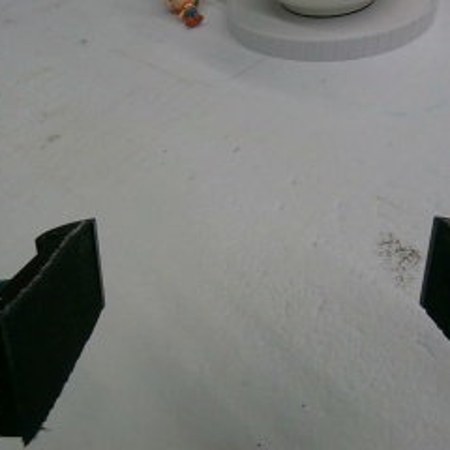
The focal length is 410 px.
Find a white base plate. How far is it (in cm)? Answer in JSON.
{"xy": [284, 34], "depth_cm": 29.7}
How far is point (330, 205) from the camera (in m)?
0.20
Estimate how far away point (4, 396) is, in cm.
6.5
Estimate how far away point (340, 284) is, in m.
0.17
